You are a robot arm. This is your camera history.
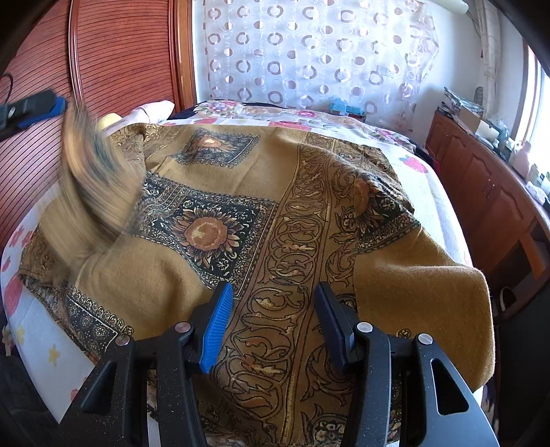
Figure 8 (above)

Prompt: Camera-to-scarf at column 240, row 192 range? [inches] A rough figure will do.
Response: 8

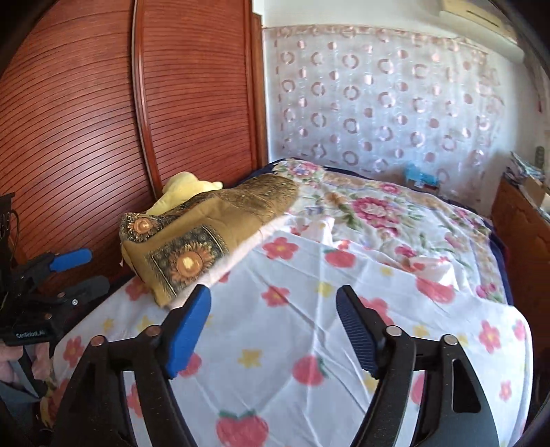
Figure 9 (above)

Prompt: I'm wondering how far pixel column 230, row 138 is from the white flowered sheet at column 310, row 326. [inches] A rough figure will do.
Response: 42

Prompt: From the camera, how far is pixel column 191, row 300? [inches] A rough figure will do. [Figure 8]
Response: 5

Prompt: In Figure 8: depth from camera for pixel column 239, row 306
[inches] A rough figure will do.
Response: 5

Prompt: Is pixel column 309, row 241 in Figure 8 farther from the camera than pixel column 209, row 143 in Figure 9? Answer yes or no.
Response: No

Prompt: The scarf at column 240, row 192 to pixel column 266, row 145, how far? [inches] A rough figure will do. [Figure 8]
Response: 4

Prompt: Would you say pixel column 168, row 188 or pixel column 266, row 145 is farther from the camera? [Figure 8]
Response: pixel column 266, row 145

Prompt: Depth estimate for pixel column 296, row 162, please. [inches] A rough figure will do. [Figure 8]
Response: 9

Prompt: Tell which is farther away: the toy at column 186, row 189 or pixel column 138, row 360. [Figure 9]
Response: toy at column 186, row 189

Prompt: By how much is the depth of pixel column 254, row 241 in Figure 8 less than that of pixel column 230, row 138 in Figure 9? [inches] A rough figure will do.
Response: 36

